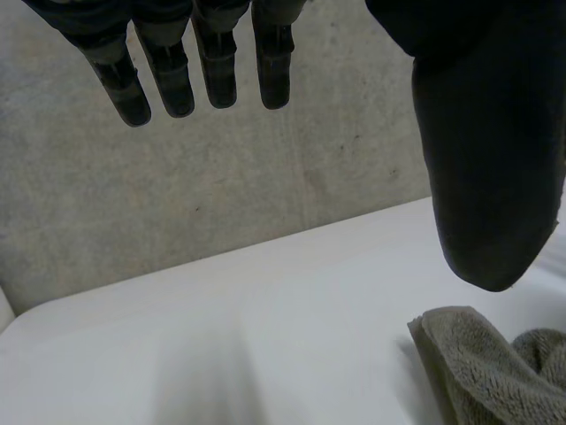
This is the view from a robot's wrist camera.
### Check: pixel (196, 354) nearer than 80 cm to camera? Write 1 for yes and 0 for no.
1

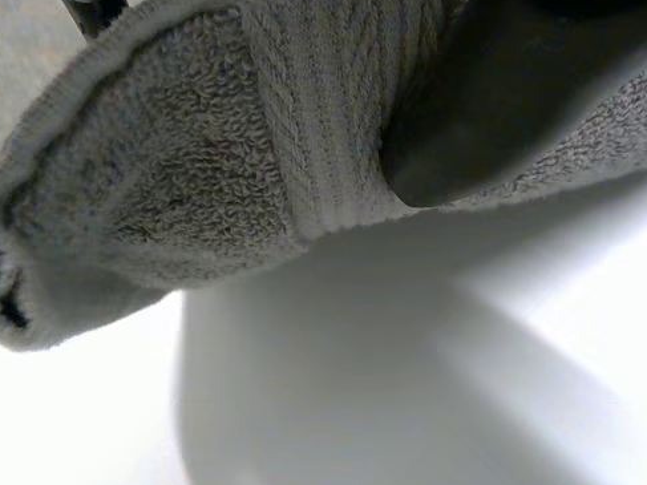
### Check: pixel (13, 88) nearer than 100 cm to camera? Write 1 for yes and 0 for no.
1

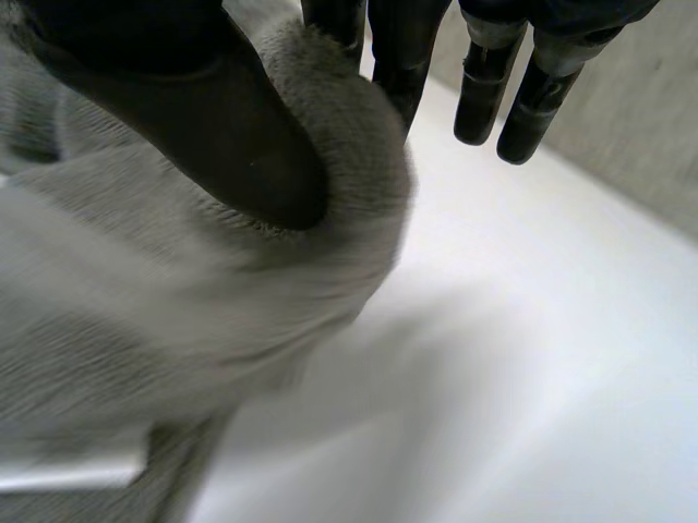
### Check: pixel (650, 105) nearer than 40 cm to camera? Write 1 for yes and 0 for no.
0

